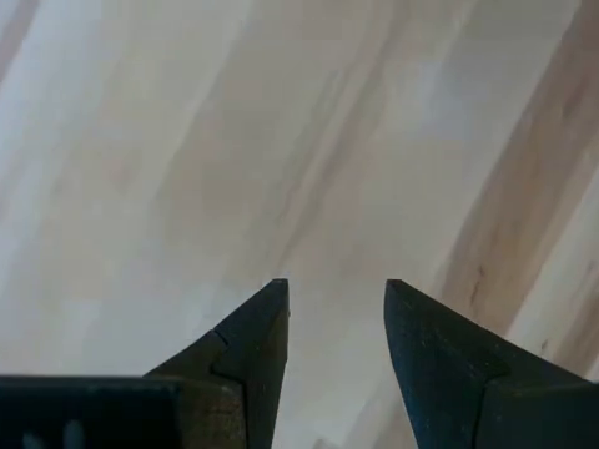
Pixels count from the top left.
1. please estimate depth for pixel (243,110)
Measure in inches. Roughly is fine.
About 7 inches.
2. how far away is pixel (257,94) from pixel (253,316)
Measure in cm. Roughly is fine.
14 centimetres
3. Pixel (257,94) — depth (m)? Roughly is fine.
Looks like 0.19 metres.
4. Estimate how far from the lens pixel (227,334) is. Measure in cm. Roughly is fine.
About 7 centimetres.
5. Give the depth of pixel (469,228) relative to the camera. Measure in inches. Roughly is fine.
Estimated at 7 inches.
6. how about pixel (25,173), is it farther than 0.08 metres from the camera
yes
